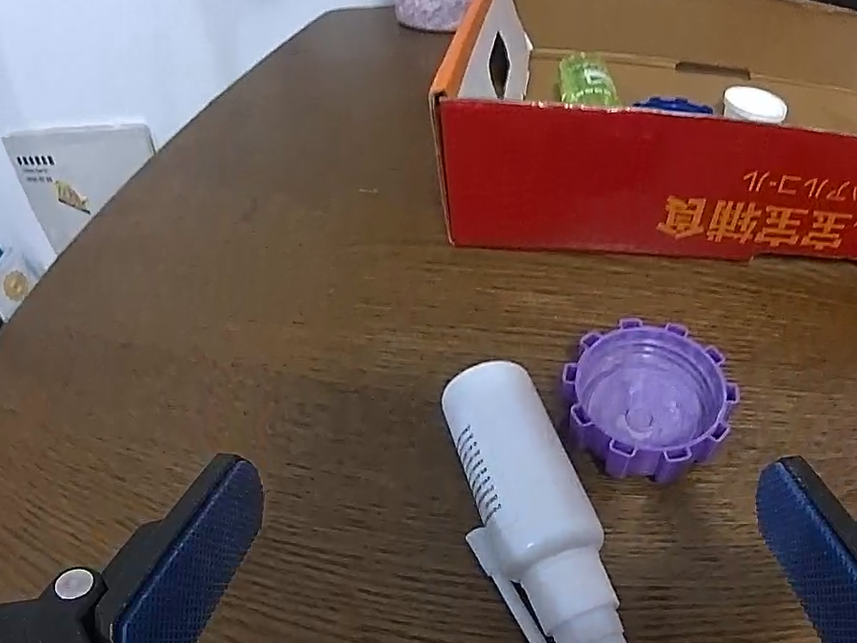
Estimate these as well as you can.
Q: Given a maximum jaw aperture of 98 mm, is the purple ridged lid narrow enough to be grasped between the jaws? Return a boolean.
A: true
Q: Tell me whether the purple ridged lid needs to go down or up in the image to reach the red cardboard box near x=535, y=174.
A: up
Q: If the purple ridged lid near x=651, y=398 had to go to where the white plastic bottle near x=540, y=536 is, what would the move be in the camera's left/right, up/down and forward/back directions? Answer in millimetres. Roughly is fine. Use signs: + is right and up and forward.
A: (-36, -26, -40)
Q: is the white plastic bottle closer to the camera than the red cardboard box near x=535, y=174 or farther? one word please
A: closer
